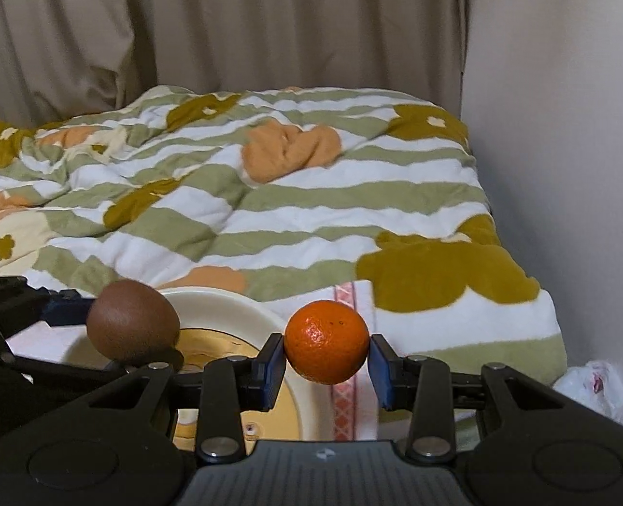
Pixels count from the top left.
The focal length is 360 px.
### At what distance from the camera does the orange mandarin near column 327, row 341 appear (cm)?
12.8

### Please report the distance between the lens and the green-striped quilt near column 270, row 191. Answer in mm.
708

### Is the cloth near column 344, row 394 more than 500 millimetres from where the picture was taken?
No

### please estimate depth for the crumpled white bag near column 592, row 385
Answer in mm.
415

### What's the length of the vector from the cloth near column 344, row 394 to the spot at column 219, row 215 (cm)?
49.8

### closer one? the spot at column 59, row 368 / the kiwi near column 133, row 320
spot at column 59, row 368

